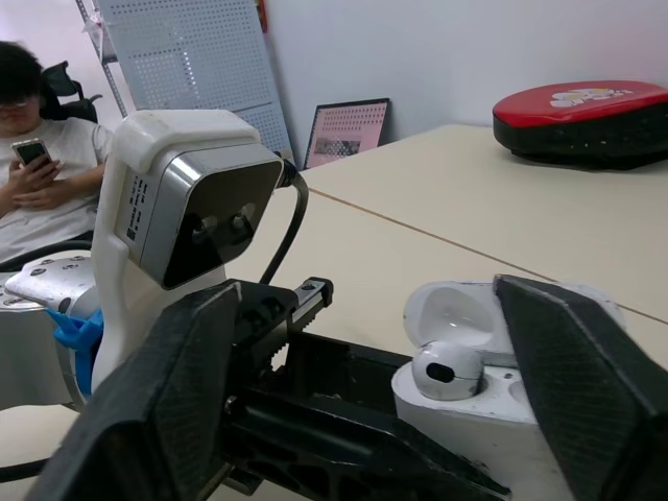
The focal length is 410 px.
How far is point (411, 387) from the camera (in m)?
0.097
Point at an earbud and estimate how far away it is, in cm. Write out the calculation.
Pixel: (447, 370)
Edge pixels: (412, 371), (482, 371)
Span in pixels = 482 - 412 = 70 px
True span ≈ 1.6 cm
Depth = focal length × true span / span in pixels = 410 × 1.6 / 70 = 9.4 cm
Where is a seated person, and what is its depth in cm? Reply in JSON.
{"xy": [68, 216], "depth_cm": 101.5}
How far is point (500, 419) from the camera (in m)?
0.084
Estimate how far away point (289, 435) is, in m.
0.102
